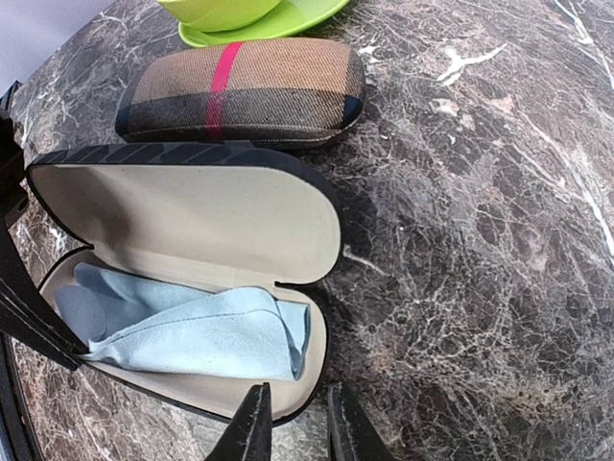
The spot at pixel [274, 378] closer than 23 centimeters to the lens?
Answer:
Yes
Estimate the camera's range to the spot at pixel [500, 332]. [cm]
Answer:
About 11.4 centimeters.
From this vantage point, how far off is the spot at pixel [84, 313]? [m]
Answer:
About 0.133 meters.
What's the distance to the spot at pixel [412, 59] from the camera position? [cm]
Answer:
I'd say 17.6 centimeters.
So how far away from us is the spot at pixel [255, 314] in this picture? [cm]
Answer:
I'd say 13.1 centimeters.
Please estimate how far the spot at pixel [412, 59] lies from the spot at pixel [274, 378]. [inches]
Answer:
roughly 7.5 inches
